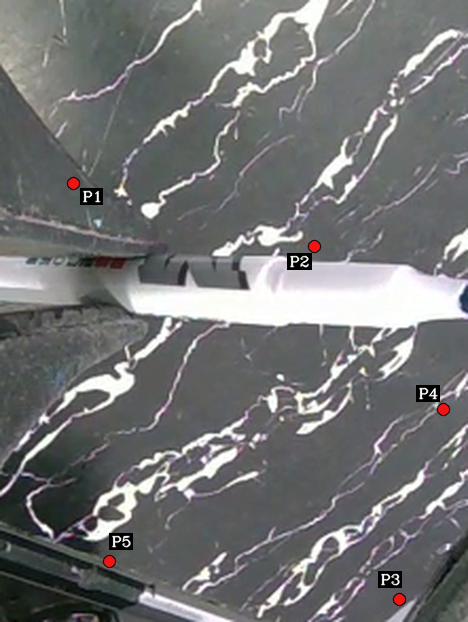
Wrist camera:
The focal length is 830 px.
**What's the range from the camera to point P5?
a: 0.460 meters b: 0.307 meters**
a

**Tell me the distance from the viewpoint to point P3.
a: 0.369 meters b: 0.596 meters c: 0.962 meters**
b

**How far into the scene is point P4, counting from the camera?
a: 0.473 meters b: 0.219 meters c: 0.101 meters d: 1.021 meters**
a

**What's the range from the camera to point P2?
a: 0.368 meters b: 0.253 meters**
a

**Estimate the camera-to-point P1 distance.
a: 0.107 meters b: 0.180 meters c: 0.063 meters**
a

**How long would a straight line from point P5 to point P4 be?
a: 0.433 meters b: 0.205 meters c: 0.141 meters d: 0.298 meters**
b

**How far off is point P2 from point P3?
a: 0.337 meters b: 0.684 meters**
a

